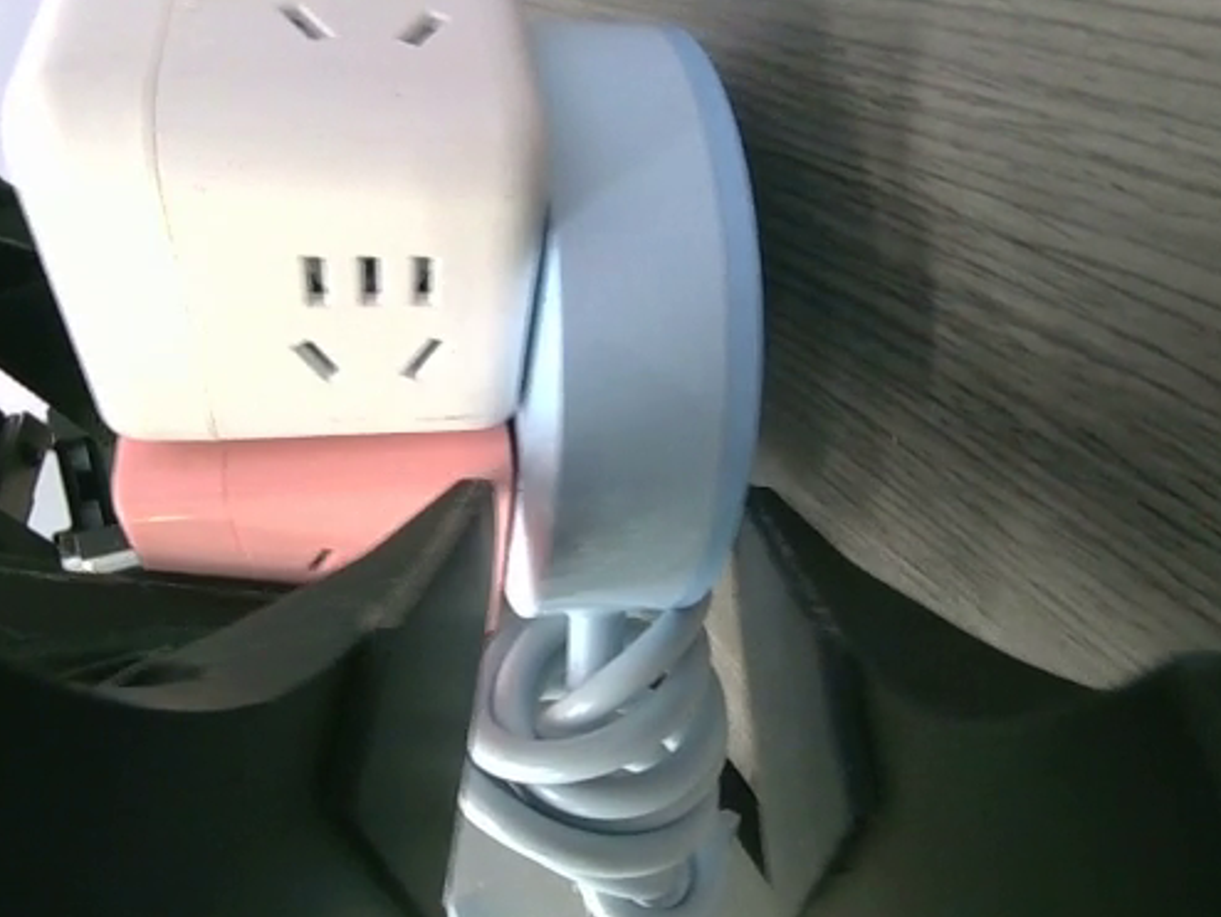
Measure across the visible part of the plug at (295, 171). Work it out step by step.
Physical span: about 5.6 cm
Edges: (11, 171), (540, 171)
Apparent span = 540 - 11 = 529 px
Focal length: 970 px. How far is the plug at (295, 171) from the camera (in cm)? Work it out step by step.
Depth = focal length * physical span / apparent span = 970 * 5.6 / 529 = 10.3 cm
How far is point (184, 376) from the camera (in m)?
0.122
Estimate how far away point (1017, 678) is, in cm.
7.6
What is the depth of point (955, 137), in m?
0.129
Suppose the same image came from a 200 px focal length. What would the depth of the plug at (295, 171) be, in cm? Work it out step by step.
Depth = focal length * physical span / apparent span = 200 * 5.6 / 529 = 2.1 cm
